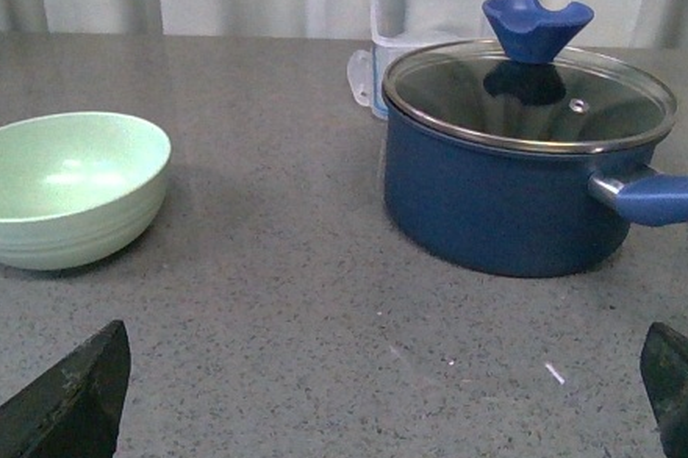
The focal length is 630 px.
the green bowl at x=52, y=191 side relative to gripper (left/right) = left
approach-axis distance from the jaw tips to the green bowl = 292 mm
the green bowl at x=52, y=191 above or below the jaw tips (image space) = above
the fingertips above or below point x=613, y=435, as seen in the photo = above
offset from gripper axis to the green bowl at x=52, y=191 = left 193 mm and down 138 mm
